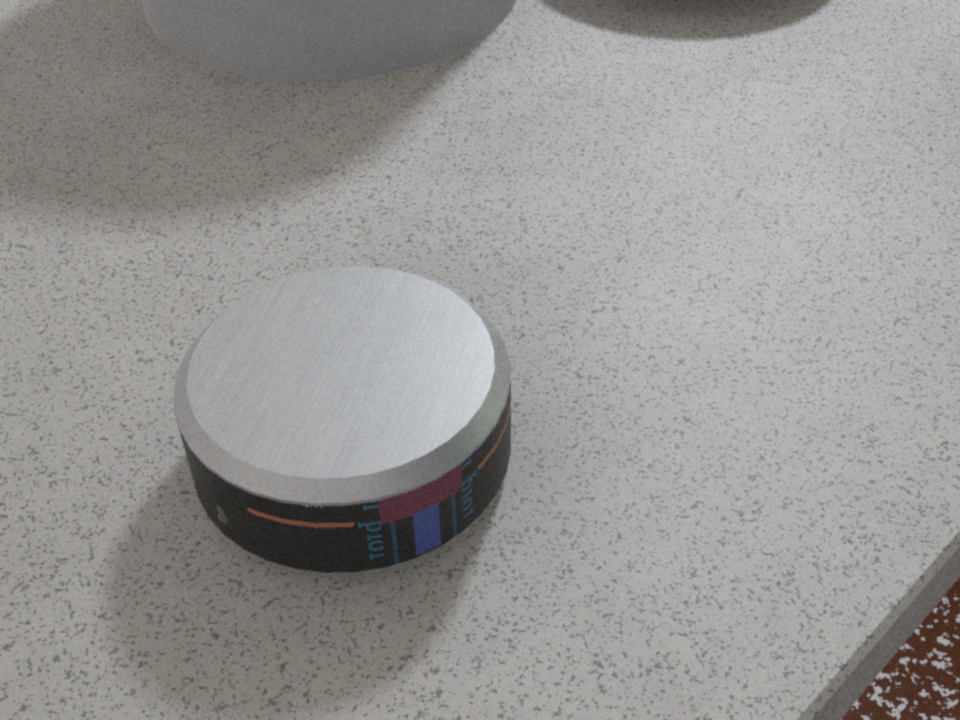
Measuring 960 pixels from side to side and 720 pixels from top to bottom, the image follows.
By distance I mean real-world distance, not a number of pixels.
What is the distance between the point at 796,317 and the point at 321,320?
14.6 centimetres

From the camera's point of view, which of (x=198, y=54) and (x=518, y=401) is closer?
(x=518, y=401)

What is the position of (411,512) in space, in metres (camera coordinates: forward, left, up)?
(0.282, 0.016, -0.036)

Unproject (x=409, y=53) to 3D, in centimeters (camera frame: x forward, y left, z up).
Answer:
(47.1, 2.8, 12.0)

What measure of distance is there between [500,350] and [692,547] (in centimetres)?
6.9

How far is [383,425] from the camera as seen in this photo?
0.285 meters

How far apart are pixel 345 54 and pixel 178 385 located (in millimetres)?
206

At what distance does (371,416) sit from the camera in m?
0.288

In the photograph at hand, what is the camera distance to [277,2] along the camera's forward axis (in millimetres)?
447

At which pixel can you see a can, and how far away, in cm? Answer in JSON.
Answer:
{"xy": [346, 419], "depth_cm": 28.7}

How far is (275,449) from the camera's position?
28.1cm

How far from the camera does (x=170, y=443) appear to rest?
0.330m

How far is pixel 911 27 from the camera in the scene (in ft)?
1.615

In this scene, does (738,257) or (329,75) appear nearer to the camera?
(738,257)

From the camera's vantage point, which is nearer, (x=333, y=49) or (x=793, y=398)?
(x=793, y=398)

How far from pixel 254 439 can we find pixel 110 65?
10.23 inches

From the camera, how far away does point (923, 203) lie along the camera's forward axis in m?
0.404

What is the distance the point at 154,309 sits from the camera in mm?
372
